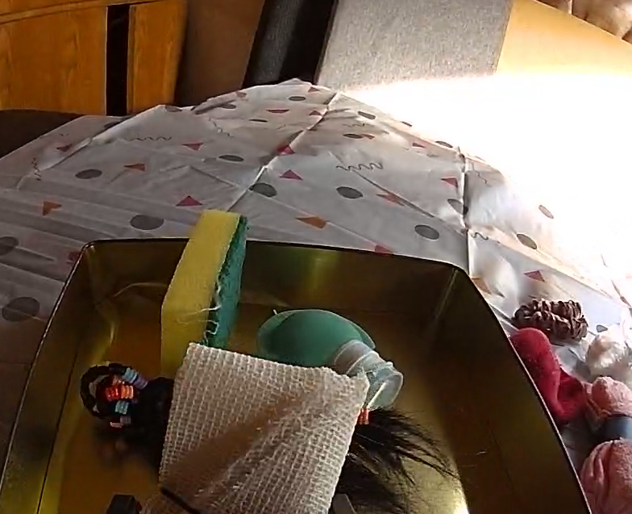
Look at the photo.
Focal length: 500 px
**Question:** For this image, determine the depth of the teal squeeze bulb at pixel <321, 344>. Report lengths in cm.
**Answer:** Depth: 28.7 centimeters.

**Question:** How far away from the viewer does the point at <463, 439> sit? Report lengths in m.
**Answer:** Estimated at 0.297 meters.

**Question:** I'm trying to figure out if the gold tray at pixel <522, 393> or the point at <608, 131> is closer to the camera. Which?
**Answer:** The gold tray at pixel <522, 393> is nearer.

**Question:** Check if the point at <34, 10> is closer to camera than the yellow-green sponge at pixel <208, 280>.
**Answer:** Nope

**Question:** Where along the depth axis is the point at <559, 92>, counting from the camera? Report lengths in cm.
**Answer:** The camera is 96.1 centimeters from the point at <559, 92>.

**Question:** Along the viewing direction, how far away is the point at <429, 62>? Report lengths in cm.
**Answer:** Maybe 103.5 centimeters.

